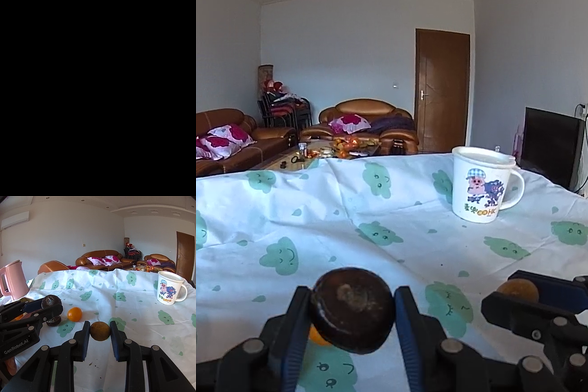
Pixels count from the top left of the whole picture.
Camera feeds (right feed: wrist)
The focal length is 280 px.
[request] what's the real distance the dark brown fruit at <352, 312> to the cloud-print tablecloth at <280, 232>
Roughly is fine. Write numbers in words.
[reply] Twenty-five centimetres.
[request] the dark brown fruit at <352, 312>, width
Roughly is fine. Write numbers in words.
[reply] Four centimetres.
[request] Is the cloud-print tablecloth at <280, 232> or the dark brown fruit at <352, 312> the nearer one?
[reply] The dark brown fruit.
